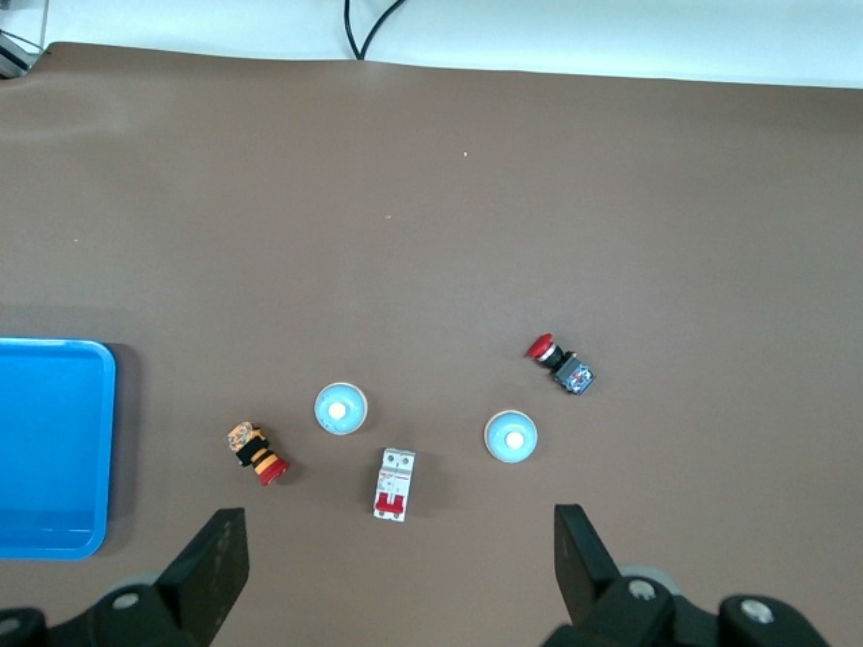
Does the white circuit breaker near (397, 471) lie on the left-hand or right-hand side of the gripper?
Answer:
My answer: left.
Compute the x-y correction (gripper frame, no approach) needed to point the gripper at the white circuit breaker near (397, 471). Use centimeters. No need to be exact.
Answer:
Go 3 cm to the left and 16 cm down.
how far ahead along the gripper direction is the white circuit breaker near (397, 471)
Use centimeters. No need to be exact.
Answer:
Approximately 42 cm.
